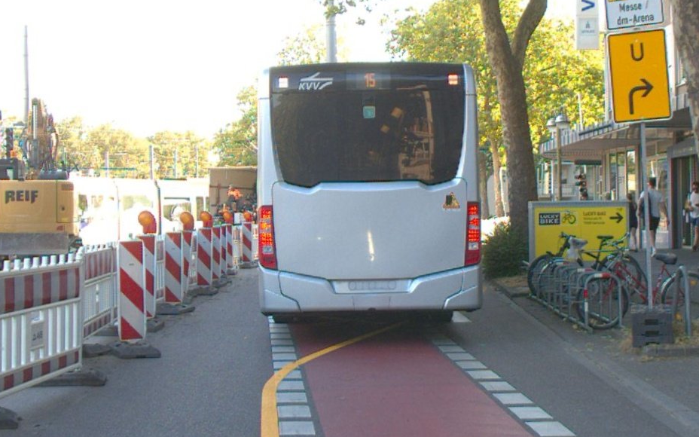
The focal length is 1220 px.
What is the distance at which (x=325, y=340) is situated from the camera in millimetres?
14102

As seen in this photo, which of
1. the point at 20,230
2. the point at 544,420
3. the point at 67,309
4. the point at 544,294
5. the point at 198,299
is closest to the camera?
the point at 544,420

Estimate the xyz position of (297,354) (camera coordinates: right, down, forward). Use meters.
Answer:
(-0.56, 1.37, 12.90)

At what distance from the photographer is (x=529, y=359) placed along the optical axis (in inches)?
489

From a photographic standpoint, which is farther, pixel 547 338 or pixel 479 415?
pixel 547 338

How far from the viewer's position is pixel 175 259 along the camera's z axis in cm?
1837

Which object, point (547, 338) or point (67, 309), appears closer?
point (67, 309)

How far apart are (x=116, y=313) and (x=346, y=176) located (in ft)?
13.1

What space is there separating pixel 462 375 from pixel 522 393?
1.18m

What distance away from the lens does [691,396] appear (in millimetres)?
9766

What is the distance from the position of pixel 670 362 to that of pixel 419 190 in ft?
10.2

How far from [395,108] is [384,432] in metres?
5.34

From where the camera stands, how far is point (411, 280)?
13166 mm

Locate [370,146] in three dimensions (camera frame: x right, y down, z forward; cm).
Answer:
(23, -74, 1309)

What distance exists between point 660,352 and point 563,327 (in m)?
3.15

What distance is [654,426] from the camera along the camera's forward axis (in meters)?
8.60

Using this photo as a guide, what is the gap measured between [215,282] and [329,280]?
977cm

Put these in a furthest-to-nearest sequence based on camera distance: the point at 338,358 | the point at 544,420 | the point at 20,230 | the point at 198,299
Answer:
the point at 20,230 > the point at 198,299 > the point at 338,358 > the point at 544,420

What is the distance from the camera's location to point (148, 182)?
204 feet

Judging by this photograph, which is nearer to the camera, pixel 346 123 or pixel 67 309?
pixel 67 309

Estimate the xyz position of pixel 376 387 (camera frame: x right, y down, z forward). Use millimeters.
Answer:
(230, 1386, 10481)

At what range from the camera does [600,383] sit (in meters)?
10.6

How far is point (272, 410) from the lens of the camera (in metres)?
9.28
